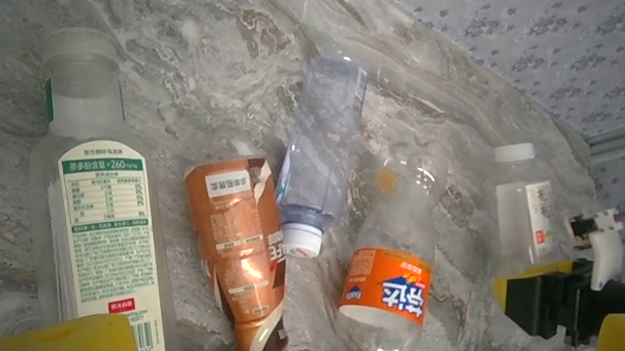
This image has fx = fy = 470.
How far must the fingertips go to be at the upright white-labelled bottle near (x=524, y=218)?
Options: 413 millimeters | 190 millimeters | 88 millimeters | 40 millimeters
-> 413 millimeters
